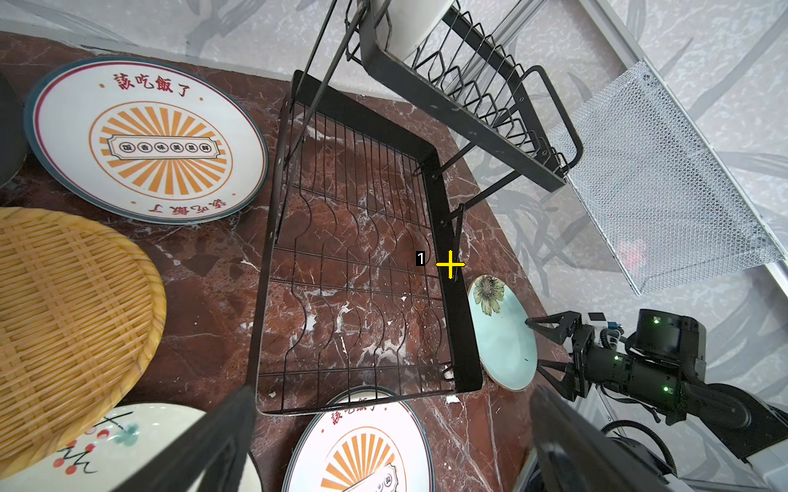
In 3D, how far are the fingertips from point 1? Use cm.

Roughly 37.8 cm

